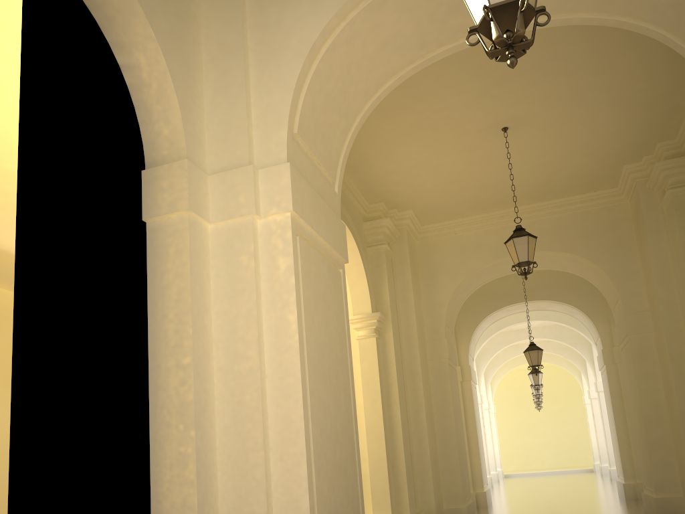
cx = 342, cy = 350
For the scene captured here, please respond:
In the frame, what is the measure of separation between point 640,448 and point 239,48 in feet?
35.8

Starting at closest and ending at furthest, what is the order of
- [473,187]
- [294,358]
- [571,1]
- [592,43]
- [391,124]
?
[294,358], [571,1], [592,43], [391,124], [473,187]

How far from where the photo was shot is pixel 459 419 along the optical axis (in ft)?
43.5

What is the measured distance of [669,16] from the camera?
200 inches

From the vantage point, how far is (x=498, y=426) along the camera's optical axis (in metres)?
37.8

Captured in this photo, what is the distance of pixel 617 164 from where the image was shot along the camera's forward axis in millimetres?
10982

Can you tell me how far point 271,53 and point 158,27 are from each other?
0.97m

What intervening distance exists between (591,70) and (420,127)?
251 centimetres

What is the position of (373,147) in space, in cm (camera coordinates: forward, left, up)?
(969, -51, 335)

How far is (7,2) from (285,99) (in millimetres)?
3804

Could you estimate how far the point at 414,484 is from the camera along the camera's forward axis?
37.3 feet

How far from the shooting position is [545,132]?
31.7 feet

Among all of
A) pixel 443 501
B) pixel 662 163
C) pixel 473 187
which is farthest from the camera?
pixel 443 501

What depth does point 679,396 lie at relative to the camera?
10313mm

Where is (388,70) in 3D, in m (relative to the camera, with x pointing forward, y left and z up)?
(5.93, -0.46, 2.83)

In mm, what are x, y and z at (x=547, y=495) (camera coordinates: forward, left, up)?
(18482, -6469, -4575)

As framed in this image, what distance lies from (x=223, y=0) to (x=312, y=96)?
45.4 inches

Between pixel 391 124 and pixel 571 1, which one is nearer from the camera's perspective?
pixel 571 1

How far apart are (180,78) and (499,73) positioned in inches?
198

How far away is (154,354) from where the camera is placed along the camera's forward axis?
14.8 ft

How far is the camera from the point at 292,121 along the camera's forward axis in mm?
5012

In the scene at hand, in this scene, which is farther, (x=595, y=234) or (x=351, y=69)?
(x=595, y=234)

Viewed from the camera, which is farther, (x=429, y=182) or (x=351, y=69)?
(x=429, y=182)
